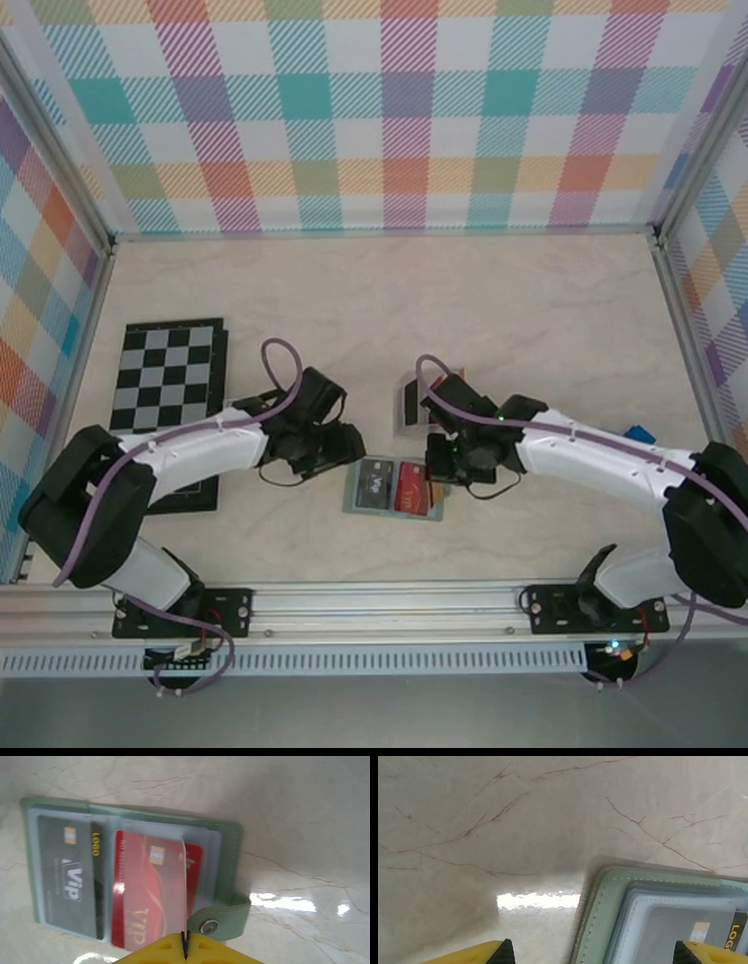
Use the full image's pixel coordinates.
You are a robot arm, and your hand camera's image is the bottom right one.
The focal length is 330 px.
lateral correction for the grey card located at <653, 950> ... right
